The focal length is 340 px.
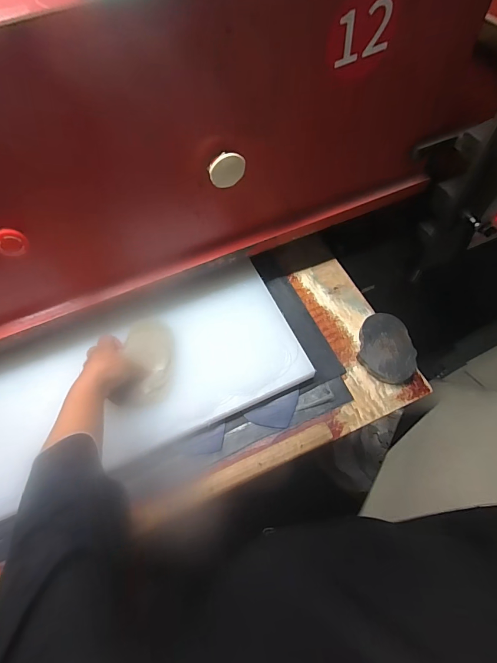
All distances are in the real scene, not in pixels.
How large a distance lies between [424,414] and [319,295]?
304mm

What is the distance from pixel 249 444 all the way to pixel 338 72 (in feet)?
1.788

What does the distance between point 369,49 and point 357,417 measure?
52.4cm

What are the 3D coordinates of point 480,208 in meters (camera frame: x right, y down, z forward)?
(0.463, -0.245, 0.693)

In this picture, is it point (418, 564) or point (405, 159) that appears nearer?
point (418, 564)

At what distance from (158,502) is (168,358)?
0.755ft

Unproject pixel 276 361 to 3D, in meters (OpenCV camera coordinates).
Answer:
(0.049, 0.053, 0.593)

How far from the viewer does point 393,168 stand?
612 mm

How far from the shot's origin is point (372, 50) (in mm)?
452

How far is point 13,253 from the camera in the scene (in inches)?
17.75

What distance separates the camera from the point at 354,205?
64.1 cm

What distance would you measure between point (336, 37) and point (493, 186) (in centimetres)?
43.7

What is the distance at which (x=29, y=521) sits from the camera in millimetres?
310

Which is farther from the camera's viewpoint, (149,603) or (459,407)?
(459,407)

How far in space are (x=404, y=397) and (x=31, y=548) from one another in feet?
1.813

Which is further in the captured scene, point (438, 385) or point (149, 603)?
point (438, 385)

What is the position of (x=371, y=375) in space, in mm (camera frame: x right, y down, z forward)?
(221, 79, 615)

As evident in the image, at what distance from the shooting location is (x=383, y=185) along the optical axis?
63.2cm

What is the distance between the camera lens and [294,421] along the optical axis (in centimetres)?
57.7

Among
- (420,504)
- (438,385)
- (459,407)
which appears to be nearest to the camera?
(420,504)

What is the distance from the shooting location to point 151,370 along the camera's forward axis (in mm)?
593

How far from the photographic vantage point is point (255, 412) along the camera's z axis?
1.926 ft

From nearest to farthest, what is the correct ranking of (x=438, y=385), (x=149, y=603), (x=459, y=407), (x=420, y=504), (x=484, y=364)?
(x=149, y=603), (x=420, y=504), (x=459, y=407), (x=438, y=385), (x=484, y=364)
